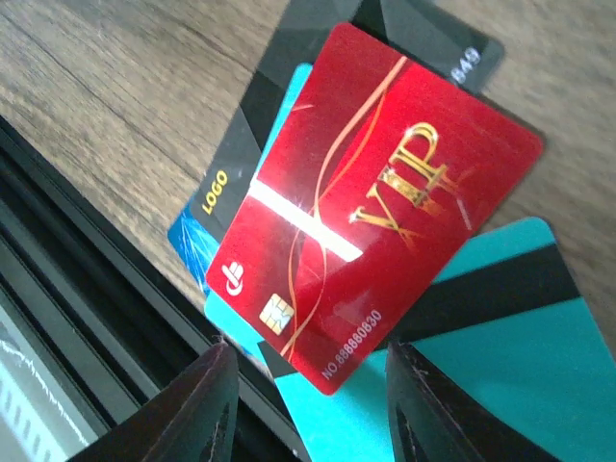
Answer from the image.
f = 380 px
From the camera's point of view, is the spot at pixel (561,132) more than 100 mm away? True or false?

false

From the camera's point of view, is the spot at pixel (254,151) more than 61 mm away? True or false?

true

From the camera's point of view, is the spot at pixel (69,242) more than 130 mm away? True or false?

true

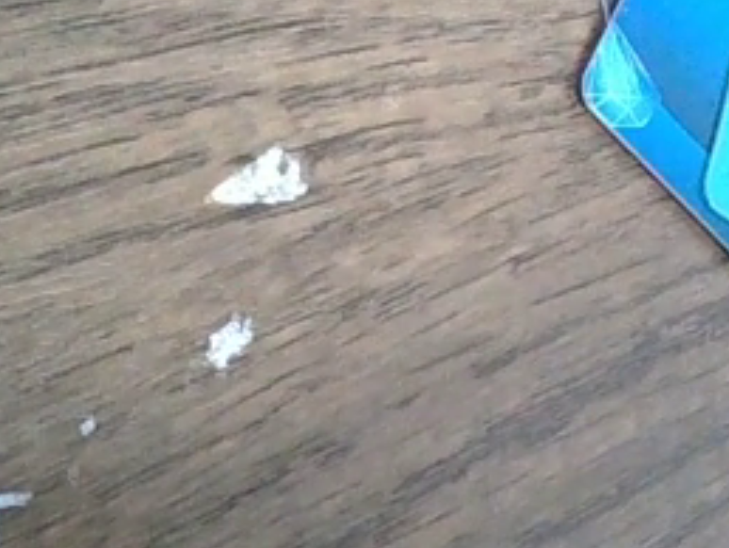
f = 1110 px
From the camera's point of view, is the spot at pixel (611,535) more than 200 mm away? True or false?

false

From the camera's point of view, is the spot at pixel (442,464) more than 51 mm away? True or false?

true

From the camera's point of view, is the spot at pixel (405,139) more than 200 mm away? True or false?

false

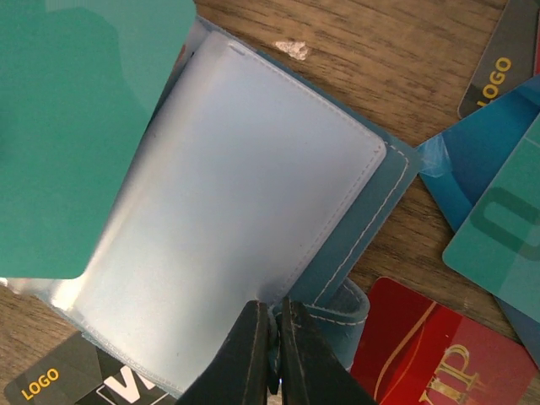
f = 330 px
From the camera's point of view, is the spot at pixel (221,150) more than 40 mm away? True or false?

true

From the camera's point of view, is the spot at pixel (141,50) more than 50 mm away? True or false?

true

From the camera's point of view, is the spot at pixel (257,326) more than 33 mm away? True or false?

true

